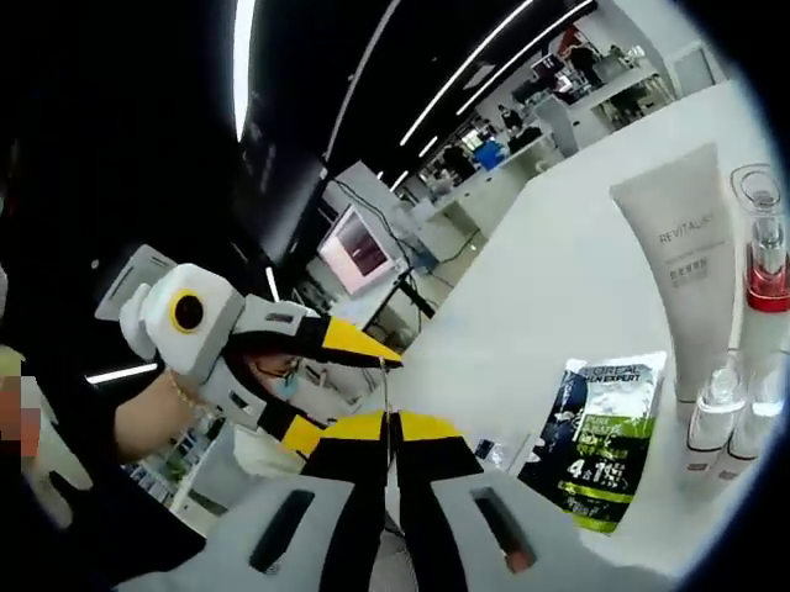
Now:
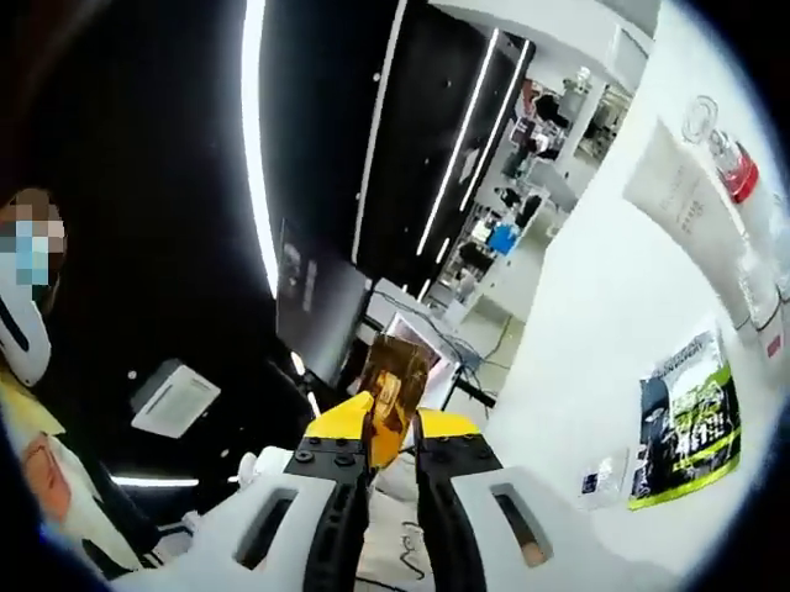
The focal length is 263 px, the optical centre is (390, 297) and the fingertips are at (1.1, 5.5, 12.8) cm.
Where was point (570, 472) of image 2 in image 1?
[472, 429]
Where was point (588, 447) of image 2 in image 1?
[493, 412]
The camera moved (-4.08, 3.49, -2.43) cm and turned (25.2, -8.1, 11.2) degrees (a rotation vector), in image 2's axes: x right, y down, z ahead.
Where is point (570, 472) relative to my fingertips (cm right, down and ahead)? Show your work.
Match in image 1: (472, 429)
Lens distortion: too large to triangulate
Depth: about 20.3 cm
Right of the camera: about 21.5 cm
Down from the camera: about 21.0 cm
From the fingertips = (right, down, depth) - fingertips = (21.5, 21.0, 20.3) - (1.1, 5.5, 12.8) = (20.4, 15.5, 7.5) cm
Between the fingers? no
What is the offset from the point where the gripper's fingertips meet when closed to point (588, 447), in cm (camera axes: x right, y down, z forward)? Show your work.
Match in image 1: (493, 412)
Lens distortion: too large to triangulate
Depth: about 20.8 cm
Right of the camera: about 23.7 cm
Down from the camera: about 18.0 cm
From the fingertips = (right, down, depth) - fingertips = (23.7, 18.0, 20.8) - (1.1, 5.5, 12.8) = (22.6, 12.5, 8.0) cm
Between the fingers? no
